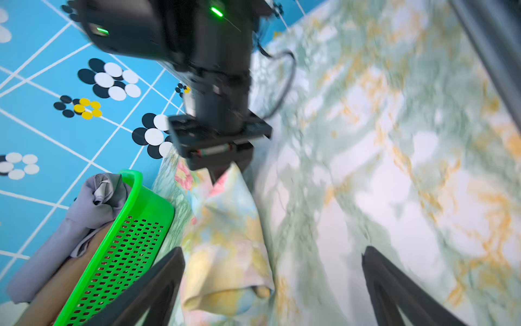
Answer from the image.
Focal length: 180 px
<question>alignment move for the tan garment at pixel 64,284? Use cm.</question>
<answer>35.0 centimeters to the left / 24.0 centimeters down</answer>
<question>How far should the end effector advance along its axis to be level with the tan garment at pixel 64,284? Use cm.</question>
<answer>Approx. 12.2 centimeters</answer>
<question>How far forward is the lilac garment at pixel 96,207, measured from the fingertips along where the gripper points? Use cm.</question>
<answer>Approx. 19.8 centimeters</answer>
<question>If I wanted my jaws lined up with the lilac garment at pixel 96,207, how far would I slide sideways? Use cm.</question>
<answer>32.1 centimeters to the left</answer>
